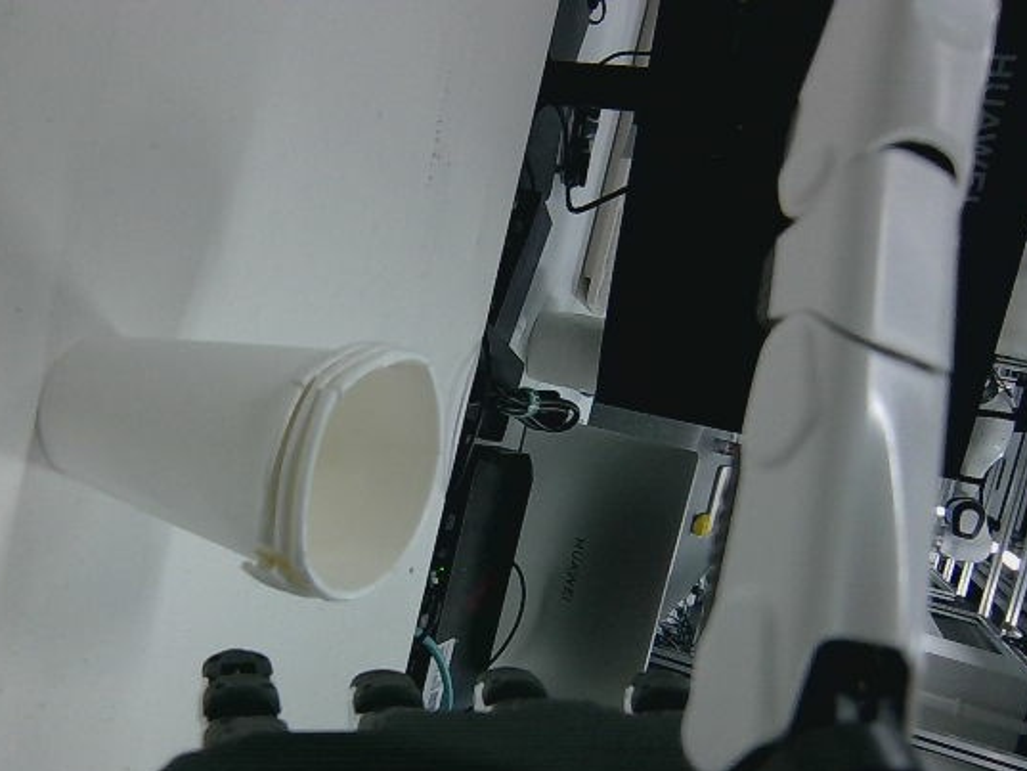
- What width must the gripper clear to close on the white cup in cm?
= 6.2
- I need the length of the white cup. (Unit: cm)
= 13.6
